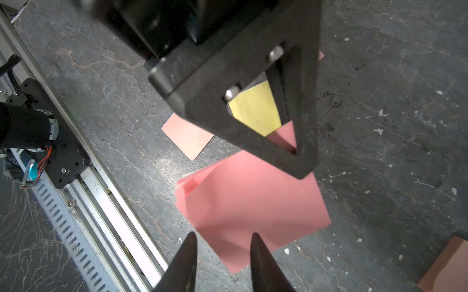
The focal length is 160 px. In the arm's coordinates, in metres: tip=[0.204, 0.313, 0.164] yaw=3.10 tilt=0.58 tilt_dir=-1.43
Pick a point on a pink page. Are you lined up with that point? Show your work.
Pink page: at (187, 140)
Where the gripper would land: (228, 231)
Offset right in the picture ≈ -0.080 m
Offset up in the picture ≈ 0.077 m
Picture right, in the arm's axes = (cos(yaw), sin(yaw)) = (cos(3.10), sin(3.10)) = (-0.999, 0.042)
Picture up, in the arm's axes = (-sin(yaw), cos(yaw)) = (-0.042, -0.999)
Move = offset right · picture right + offset up · picture up = -0.080 · (-0.999, 0.042) + 0.077 · (-0.042, -0.999) = (0.077, -0.080) m
Goal = tip + move = (0.204, 0.313) + (0.077, -0.080) = (0.281, 0.233) m
Length of the move = √(0.077² + (-0.080)²) = 0.111 m
Lined up (within 0.02 m)? 0.111 ≥ 0.02, so no
